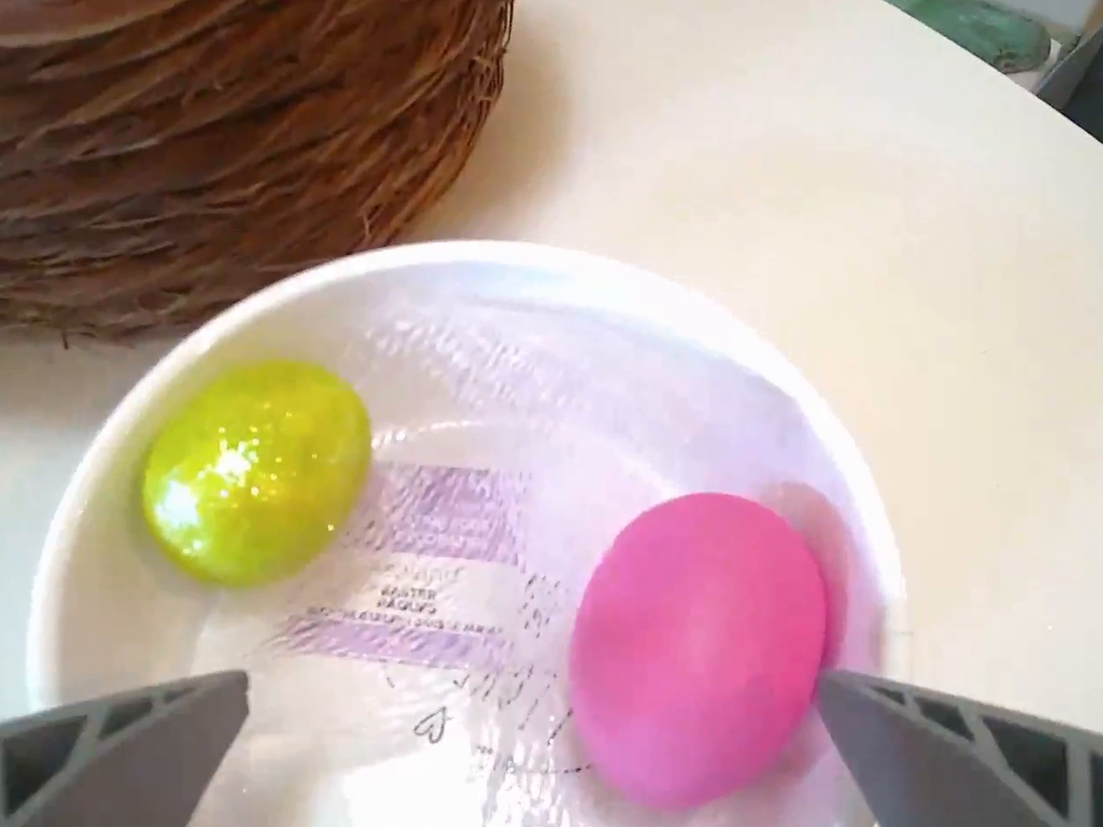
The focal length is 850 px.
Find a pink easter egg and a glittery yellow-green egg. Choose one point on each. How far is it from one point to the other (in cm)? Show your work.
Pink easter egg: at (699, 645), depth ~ 12.9 cm
Glittery yellow-green egg: at (259, 474), depth ~ 14.1 cm
Difference in the image plane ~ 7.5 cm
Depth difference = 14.1 - 12.9 = 1.2 cm
Distance = sqrt(difference in the image plane**2 + depth difference**2) = sqrt(7.5**2 + 1.2**2) = 7.6 cm
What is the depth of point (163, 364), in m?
0.151
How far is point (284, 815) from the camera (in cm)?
14.9
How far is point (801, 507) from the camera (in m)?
0.153
